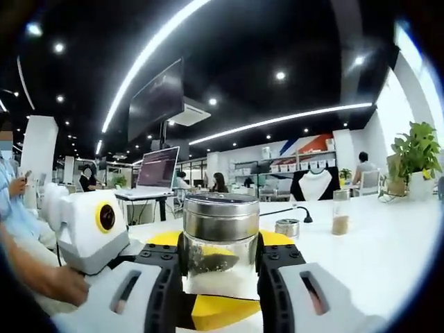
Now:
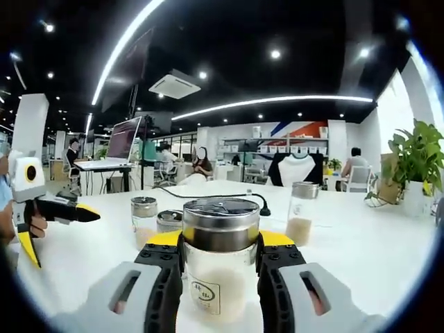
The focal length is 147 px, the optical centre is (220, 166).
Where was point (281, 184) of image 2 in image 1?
[303, 199]
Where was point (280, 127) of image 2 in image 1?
[288, 146]
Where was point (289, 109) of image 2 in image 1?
[295, 126]
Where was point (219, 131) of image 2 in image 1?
[229, 155]
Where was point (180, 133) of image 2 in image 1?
[189, 160]
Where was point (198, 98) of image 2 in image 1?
[209, 125]
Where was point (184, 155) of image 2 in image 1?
[195, 181]
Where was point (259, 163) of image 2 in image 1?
[272, 183]
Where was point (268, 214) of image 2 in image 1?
[311, 221]
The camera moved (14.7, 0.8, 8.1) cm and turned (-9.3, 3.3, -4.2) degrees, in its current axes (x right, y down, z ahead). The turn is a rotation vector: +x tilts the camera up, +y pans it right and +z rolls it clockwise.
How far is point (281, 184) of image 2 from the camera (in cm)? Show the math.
In image 1: (303, 199)
Lens distortion: too large to triangulate
Depth ≈ 102.6 cm
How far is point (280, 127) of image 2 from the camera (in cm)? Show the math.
In image 1: (288, 146)
Lens distortion: too large to triangulate
Depth ≈ 492.2 cm
